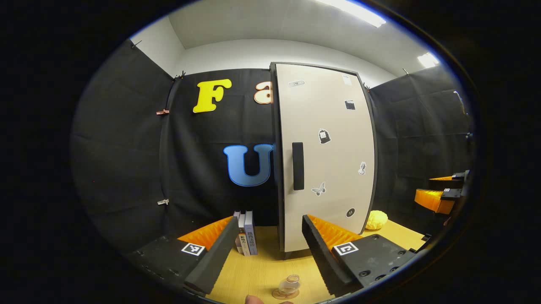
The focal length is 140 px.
The cabinet door at (325, 156) is at a depth of fifteen inches.
Pixel (197, 135) lies at roughly thirty-two inches from the camera.
Measured from the camera, pixel (215, 175) is thirty-two inches away.
The scene depth at pixel (246, 190) is thirty-three inches.
Of the pair pixel (198, 171) and pixel (334, 105), the one farther out is pixel (198, 171).
